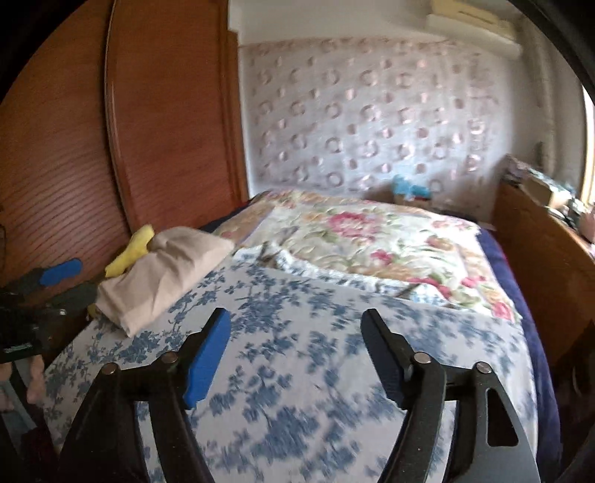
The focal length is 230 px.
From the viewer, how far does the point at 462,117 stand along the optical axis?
4.113 ft

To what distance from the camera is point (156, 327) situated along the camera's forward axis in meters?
0.338

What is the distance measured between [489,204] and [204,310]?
227.6 centimetres

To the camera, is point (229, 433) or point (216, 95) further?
point (216, 95)

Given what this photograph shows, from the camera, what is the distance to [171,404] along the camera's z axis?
2.16 inches

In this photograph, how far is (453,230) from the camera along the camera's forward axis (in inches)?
43.15

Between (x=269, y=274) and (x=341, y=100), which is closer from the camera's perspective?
(x=269, y=274)

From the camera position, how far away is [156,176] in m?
0.764

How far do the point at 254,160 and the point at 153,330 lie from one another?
211.3 centimetres

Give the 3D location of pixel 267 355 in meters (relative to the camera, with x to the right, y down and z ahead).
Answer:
(-0.041, 0.142, 0.302)

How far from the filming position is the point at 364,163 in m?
1.823

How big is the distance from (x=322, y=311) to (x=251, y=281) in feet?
0.490

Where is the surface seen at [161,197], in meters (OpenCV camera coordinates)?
(-0.554, -0.233, 0.817)

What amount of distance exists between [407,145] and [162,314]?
6.472ft

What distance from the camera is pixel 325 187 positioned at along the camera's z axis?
6.764ft

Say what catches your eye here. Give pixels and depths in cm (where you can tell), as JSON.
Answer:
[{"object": "garment", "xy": [164, 271], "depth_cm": 41.4}, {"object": "plush toy", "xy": [130, 253]}]

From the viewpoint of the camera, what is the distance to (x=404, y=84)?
4.311 ft
